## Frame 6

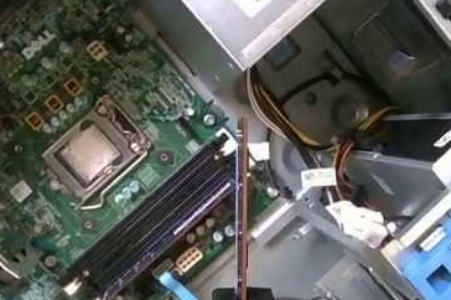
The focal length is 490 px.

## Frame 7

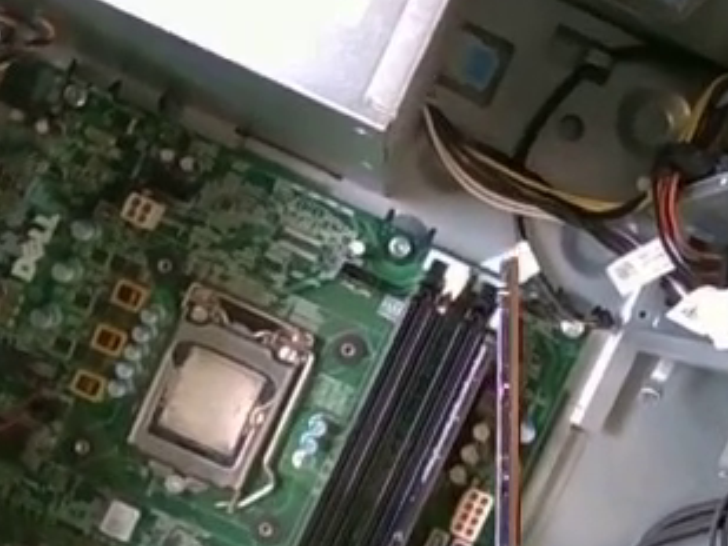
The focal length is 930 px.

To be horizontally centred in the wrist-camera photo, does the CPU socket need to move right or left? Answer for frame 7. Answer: Right.
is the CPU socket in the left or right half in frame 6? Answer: Left.
